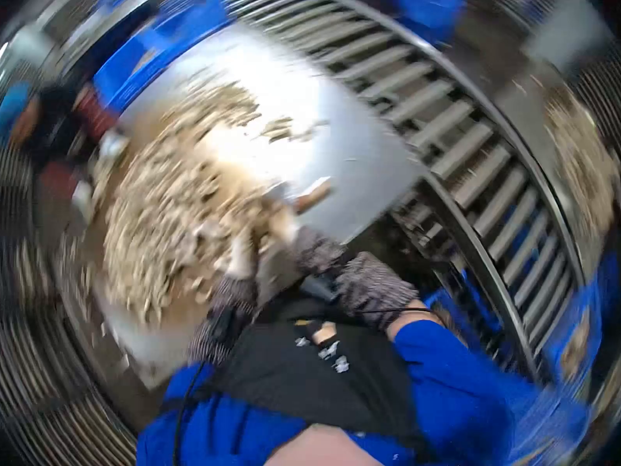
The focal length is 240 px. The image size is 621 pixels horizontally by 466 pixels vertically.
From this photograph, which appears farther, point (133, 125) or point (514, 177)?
point (133, 125)

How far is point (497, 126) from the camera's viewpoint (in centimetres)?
70.4

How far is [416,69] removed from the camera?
29.90 inches

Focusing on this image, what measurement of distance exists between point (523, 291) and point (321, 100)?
1048 mm

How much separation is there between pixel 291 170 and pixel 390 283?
46.7 cm

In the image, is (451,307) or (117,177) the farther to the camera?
(451,307)

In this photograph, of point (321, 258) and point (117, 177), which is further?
point (117, 177)

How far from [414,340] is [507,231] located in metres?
0.727

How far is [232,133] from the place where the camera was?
70.9cm

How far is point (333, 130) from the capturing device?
721 millimetres

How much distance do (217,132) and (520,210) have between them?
3.925ft

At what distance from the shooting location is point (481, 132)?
28.62 inches

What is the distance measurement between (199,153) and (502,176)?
1.130 m

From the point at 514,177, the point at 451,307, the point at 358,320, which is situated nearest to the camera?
the point at 358,320

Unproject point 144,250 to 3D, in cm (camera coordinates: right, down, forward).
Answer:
(-54.8, 5.8, 64.5)

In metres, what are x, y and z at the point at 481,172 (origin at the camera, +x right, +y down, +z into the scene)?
(0.662, -0.232, 0.723)

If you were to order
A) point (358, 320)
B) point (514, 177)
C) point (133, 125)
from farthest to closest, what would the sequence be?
point (133, 125) > point (514, 177) > point (358, 320)

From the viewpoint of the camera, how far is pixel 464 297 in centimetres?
101.3

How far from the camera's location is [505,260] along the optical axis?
0.665 metres

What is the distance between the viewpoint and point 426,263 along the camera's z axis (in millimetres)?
1153

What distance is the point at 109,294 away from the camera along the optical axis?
647 mm

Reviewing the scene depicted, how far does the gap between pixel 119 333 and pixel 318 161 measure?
99.4 cm

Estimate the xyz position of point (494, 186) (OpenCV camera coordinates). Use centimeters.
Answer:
(71.0, -17.9, 70.5)
